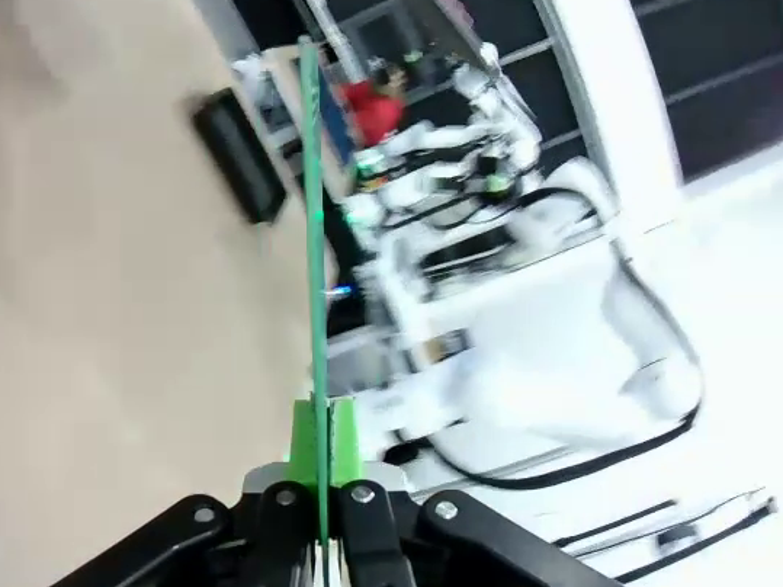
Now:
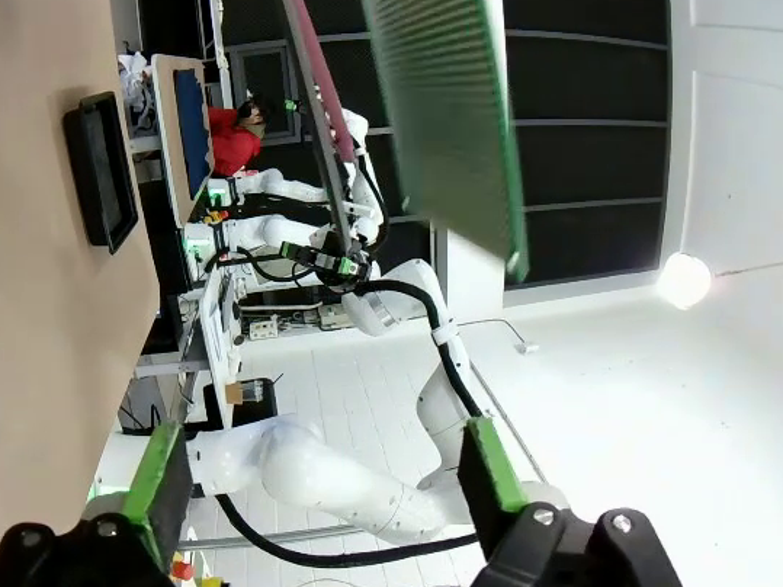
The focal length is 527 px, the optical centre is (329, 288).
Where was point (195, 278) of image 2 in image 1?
[366, 247]
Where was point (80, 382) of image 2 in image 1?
[268, 346]
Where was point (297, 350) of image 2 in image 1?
[488, 298]
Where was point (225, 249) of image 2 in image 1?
[388, 212]
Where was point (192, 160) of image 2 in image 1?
[333, 139]
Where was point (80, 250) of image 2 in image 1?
[242, 230]
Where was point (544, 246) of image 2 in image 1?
[700, 134]
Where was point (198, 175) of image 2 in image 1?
[343, 151]
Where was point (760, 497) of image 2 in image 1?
out of view
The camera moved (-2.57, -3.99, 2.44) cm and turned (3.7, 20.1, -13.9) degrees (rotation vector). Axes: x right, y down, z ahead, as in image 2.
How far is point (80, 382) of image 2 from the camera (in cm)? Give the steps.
Match in image 1: (268, 346)
Lens distortion: too large to triangulate
Estimated depth ≈ 50.8 cm
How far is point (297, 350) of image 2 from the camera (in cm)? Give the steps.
Match in image 1: (488, 298)
Lens distortion: small
Corrected for the turn = (488, 298) rotated by (-3.7, -20.1, 13.9) degrees = (290, 346)
Disparity in x = 290 − 297 = -7 px, too small to triangulate
Estimated depth ≈ 523.1 cm
